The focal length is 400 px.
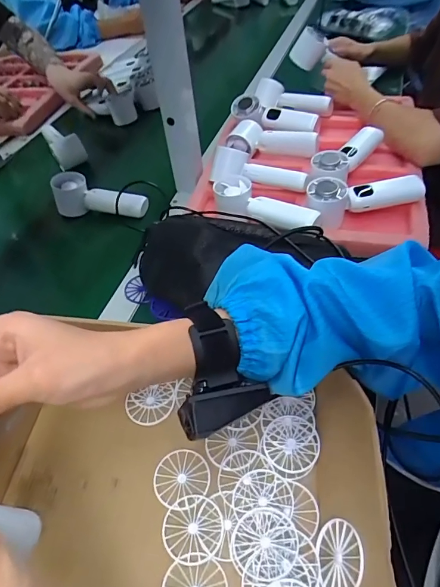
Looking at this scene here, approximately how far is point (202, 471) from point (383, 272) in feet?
0.775

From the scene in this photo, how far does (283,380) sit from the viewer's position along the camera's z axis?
318 millimetres

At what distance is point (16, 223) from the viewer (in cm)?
88.8

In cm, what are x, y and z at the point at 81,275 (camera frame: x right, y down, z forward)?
(-34.9, -4.6, 101.3)

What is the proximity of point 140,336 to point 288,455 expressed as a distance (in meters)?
0.188

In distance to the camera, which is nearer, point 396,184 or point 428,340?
point 428,340

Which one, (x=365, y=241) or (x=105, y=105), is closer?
(x=365, y=241)

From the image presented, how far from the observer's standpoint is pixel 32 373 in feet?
0.785

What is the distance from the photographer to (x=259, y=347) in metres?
0.302

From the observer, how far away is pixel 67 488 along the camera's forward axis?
1.204 ft

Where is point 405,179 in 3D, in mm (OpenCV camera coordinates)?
(253, -155, 547)

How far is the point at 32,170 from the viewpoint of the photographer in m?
0.904

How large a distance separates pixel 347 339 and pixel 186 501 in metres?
0.198

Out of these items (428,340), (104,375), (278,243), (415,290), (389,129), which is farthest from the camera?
(389,129)

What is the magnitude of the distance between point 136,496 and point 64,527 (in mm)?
64

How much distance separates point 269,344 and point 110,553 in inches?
8.56

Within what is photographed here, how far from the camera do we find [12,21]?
3.127ft

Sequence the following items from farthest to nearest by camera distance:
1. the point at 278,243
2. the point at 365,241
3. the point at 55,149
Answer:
the point at 55,149
the point at 365,241
the point at 278,243

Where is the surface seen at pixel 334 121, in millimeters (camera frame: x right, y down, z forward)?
(215, -323, 754)

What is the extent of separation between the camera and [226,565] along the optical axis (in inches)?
12.58

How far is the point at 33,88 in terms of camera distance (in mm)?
988

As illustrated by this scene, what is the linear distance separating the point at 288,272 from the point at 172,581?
0.853 feet

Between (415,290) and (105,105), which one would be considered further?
(105,105)
